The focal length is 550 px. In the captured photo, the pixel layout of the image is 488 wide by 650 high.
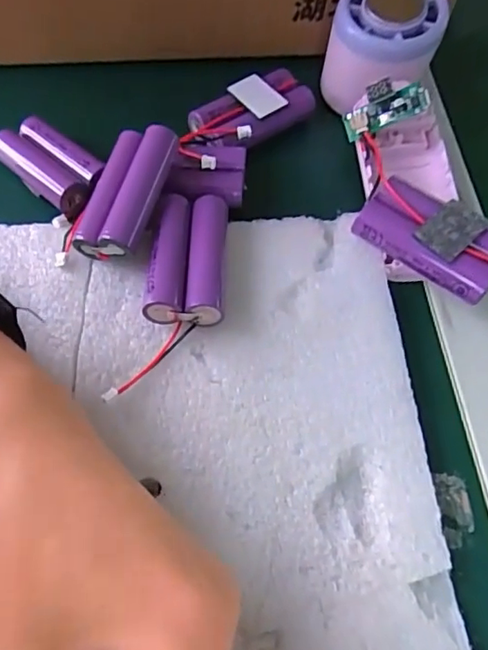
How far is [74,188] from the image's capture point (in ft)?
0.91

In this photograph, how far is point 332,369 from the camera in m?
0.25

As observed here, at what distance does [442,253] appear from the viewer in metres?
0.27

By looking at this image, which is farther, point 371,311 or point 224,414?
point 371,311

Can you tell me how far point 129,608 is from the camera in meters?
0.14

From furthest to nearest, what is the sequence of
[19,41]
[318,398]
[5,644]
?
[19,41]
[318,398]
[5,644]

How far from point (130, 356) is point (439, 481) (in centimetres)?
14.2

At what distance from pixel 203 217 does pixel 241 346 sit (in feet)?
0.22

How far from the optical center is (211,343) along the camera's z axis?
253mm

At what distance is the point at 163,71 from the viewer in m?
0.36

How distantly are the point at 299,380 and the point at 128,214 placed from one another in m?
0.11

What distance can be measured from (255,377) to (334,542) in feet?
0.24

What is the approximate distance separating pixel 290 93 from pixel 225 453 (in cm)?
21.8

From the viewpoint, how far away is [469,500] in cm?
24.3

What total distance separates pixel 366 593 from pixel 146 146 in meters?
0.21

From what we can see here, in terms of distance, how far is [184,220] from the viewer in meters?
0.27

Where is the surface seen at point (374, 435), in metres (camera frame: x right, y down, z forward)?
(0.052, 0.046, 0.240)

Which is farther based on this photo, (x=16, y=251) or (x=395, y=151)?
(x=395, y=151)

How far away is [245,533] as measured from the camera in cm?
21.6

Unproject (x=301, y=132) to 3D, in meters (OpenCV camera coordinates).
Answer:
(0.030, -0.111, 0.336)

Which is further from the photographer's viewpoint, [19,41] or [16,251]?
[19,41]

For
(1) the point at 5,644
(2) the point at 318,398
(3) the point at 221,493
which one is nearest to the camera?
(1) the point at 5,644

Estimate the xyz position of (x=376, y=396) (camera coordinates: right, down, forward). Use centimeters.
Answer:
(5.5, 3.1, 24.8)
